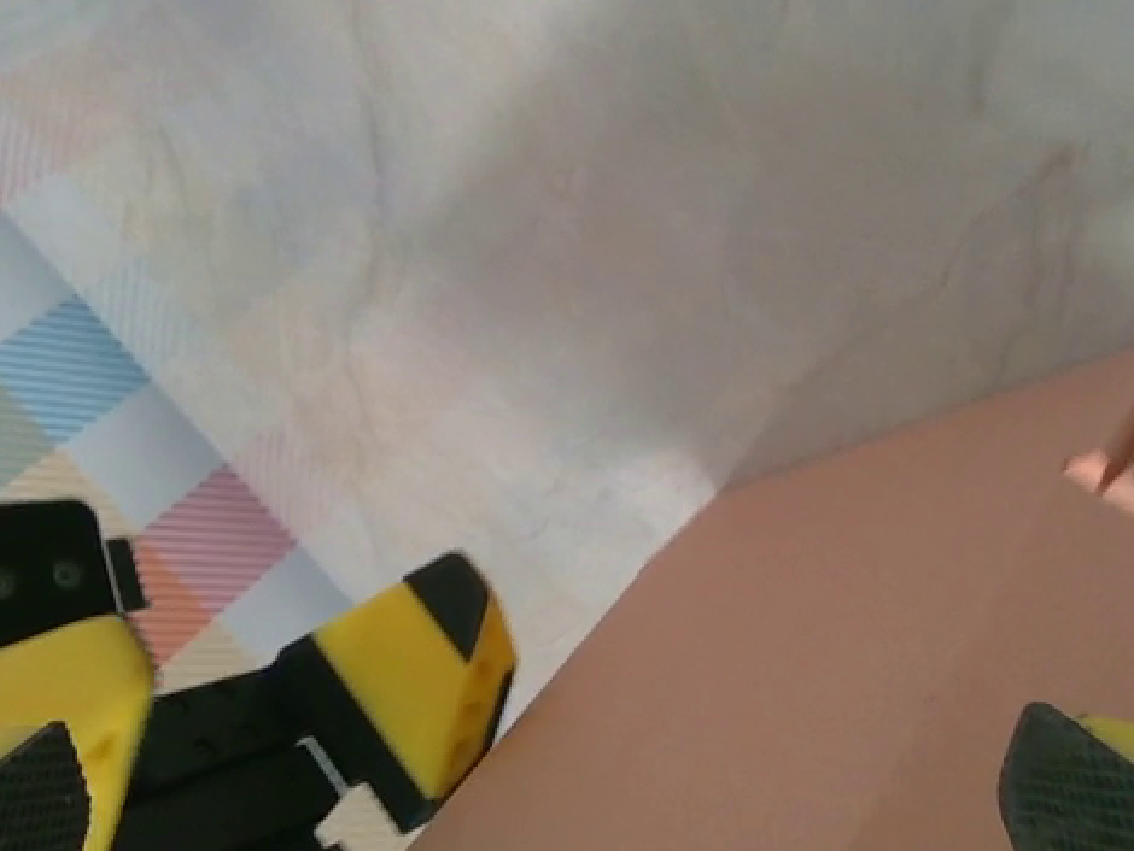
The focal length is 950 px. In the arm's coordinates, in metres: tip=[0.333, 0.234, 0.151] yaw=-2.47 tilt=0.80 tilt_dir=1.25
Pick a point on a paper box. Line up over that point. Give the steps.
Paper box: pixel (741, 796)
Where the gripper would land: (1075, 141)
Offset right in the image ≈ 0.012 m (measured parallel to the ground, though from here the point appears left of the landing spot)
Offset up in the image ≈ -0.058 m
Image right, in the arm's axes = (cos(yaw), sin(yaw)) = (cos(-2.47), sin(-2.47)) = (-0.783, -0.622)
Image up, in the arm's axes = (-sin(yaw), cos(yaw)) = (0.622, -0.783)
Move = offset right × image right + offset up × image up = 0.012 × (-0.783, -0.622) + (-0.058) × (0.622, -0.783) = (-0.045, 0.038) m
Goal = tip + move = (0.333, 0.234) + (-0.045, 0.038) = (0.288, 0.272) m
Distance to move = √((-0.045)² + 0.038²) = 0.059 m
Lined up before moving (within 0.02 m)? 0.059 ≥ 0.02, so no
